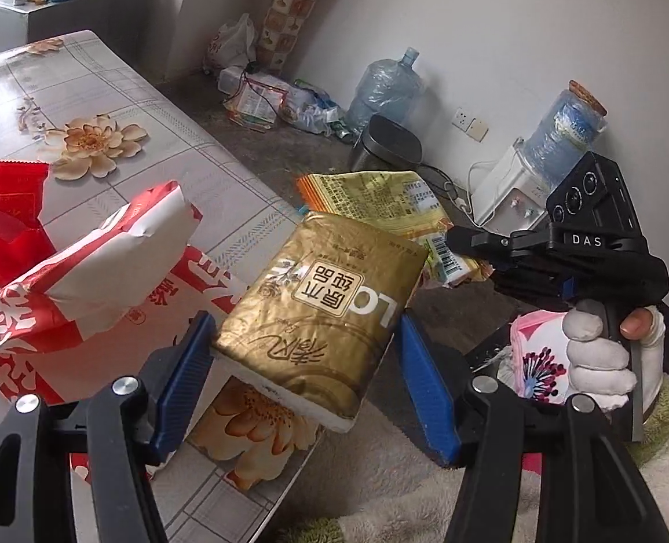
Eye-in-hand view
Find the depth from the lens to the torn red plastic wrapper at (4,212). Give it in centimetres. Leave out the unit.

15.4

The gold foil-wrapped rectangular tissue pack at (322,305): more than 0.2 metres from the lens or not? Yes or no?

no

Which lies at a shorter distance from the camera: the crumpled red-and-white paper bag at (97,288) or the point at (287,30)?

crumpled red-and-white paper bag at (97,288)

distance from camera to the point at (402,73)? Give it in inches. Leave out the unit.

50.7

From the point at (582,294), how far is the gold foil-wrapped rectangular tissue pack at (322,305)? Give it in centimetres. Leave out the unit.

20.2

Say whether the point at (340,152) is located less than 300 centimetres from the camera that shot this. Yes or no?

yes

